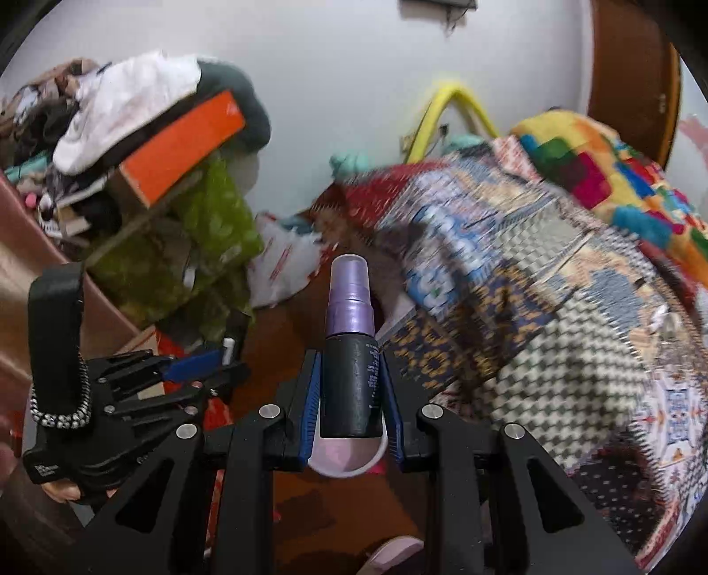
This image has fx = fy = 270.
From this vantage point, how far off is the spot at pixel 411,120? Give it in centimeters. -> 105.5 cm
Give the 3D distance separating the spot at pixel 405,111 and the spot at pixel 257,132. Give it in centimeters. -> 69.3 cm
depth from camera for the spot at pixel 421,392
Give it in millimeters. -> 89 mm
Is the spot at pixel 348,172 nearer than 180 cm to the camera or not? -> Yes
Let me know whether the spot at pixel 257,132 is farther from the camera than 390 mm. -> Yes
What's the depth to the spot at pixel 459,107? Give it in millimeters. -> 1083 mm
